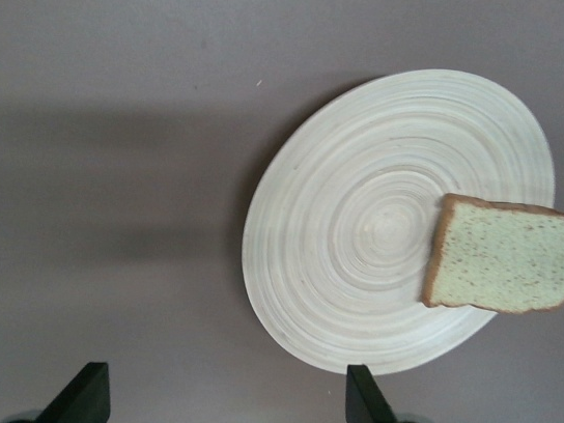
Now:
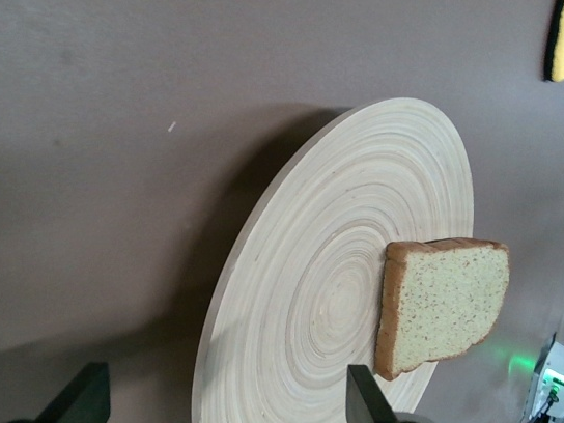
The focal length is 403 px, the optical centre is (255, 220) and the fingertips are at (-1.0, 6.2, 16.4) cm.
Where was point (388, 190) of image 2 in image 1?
[443, 146]
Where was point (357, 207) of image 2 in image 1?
[405, 155]
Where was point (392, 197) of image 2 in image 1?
[449, 153]
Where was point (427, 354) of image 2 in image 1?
[472, 298]
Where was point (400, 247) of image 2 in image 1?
[453, 197]
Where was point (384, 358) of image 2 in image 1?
[427, 288]
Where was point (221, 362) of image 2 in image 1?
[263, 240]
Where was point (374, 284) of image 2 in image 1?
[428, 225]
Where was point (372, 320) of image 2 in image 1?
[423, 256]
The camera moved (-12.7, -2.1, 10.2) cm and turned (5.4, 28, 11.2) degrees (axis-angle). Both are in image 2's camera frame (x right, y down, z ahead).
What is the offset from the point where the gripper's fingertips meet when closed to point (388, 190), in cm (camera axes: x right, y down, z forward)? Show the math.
Same point in image 1: (443, 146)
Lens distortion: small
Corrected for the turn = (443, 146) rotated by (-5.4, -28, -11.2) degrees = (222, 177)
Parallax in x = 222 - 388 = -166 px
Pixels from centre = 222 - 255 = -33 px
Depth = (focal length · move right - pixels from centre · move ahead) / parallax = (403 · (-12.7) - (-33) · 10.2) / (-166) = (-5118.1 - (-336.6)) / (-166) = -4781.5 / (-166) = 28.8 cm
Right of the camera = (x - centre x) · depth / focal length = (388 - 255) · 28.8 / 403 = 9.5 cm
Down from the camera = (y - centre y) · depth / focal length = (190 - 220) · 28.8 / 403 = -2.1 cm
From the fingertips = (right, down, depth) - fingertips = (9.5, -2.1, 28.8) - (-1.0, 6.2, 16.4) = (10.5, -8.3, 12.4) cm
Between the fingers? no
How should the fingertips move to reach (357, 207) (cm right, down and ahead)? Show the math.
Same point in image 1: (405, 155)
Lens distortion: small
Corrected for the turn = (405, 155) rotated by (-5.4, -28, -11.2) degrees = (191, 189)
Parallax in x = 191 - 357 = -166 px
Pixels from centre = 191 - 255 = -64 px
Depth = (focal length · move right - pixels from centre · move ahead) / parallax = (403 · (-12.7) - (-64) · 10.2) / (-166) = (-5118.1 - (-652.8)) / (-166) = -4465.3 / (-166) = 26.9 cm
Right of the camera = (x - centre x) · depth / focal length = (357 - 255) · 26.9 / 403 = 6.8 cm
Down from the camera = (y - centre y) · depth / focal length = (207 - 220) · 26.9 / 403 = -0.9 cm
From the fingertips = (right, down, depth) - fingertips = (6.8, -0.9, 26.9) - (-1.0, 6.2, 16.4) = (7.8, -7.1, 10.5) cm
Between the fingers? no
